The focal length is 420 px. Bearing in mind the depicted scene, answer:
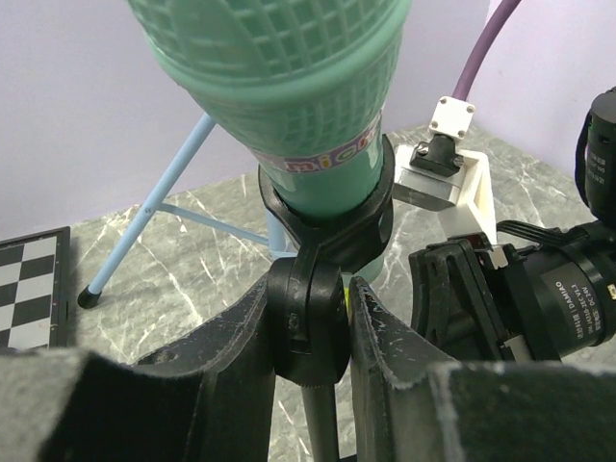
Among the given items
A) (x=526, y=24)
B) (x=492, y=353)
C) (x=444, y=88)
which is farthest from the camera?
(x=444, y=88)

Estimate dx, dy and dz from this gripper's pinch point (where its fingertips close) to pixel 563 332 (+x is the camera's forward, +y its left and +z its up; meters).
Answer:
(0.037, -0.116, -0.029)

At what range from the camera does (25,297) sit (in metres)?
0.47

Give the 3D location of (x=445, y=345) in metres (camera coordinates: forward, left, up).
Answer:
(0.190, -0.064, -0.053)

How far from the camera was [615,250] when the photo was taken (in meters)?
0.19

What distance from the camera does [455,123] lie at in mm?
199

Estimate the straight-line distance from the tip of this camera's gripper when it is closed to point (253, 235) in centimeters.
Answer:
38.2

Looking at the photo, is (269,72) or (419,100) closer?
(269,72)

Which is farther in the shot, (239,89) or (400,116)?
(400,116)

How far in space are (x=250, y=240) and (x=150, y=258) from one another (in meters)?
0.13

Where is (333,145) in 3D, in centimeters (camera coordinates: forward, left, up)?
(9.0, -0.6, 1.8)

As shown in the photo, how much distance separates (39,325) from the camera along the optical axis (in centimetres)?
44.1

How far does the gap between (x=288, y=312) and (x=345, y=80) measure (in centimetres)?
6.8

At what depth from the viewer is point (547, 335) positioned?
0.18 meters

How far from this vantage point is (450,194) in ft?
0.68

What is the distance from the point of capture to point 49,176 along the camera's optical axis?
56.0 centimetres

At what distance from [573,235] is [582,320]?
1.83 inches

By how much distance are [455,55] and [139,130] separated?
58.7cm

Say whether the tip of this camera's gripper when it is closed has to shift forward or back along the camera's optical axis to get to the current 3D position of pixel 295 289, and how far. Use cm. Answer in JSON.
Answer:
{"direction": "back", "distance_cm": 3.4}

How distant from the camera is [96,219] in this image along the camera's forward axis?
24.09 inches

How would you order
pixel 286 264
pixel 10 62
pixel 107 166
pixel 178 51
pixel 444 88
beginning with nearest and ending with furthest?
pixel 178 51 < pixel 286 264 < pixel 10 62 < pixel 107 166 < pixel 444 88

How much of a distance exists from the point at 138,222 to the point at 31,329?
15.8 cm

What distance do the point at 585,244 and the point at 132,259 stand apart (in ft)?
1.65

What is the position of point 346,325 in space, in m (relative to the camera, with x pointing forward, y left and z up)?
(0.121, -0.011, -0.028)

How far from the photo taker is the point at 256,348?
0.318ft

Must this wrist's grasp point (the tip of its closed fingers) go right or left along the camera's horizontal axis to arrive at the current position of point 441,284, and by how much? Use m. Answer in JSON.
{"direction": "right", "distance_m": 0.059}

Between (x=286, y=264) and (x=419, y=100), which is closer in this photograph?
(x=286, y=264)
